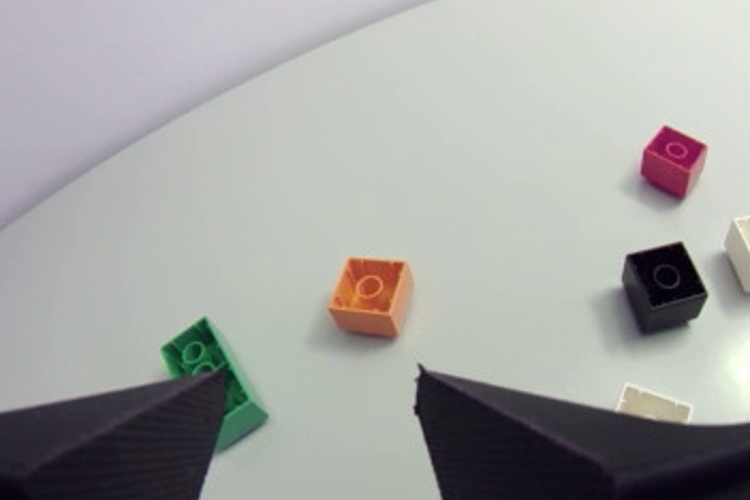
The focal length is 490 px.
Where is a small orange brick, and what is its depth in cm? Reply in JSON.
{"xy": [370, 300], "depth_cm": 22.7}
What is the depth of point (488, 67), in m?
0.359
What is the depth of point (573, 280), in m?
0.213
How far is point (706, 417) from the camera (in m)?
0.144
